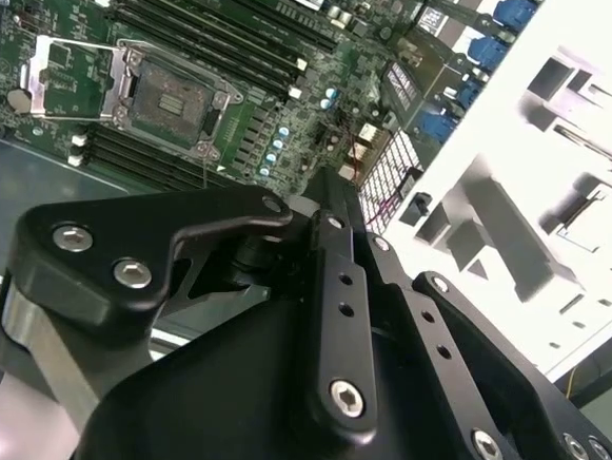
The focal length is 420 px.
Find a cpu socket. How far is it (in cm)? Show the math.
Pixel: (177, 94)
Edge pixels: (112, 76), (221, 122)
Apparent size = sqrt((221 - 112)**2 + (122 - 76)**2) = 118 px
Physical size ~ 8.9 cm
Depth = focal length * physical size / apparent size = 420 * 8.9 / 118 = 31.7 cm
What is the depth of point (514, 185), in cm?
38.2
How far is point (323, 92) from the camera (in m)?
0.333
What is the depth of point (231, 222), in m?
0.100
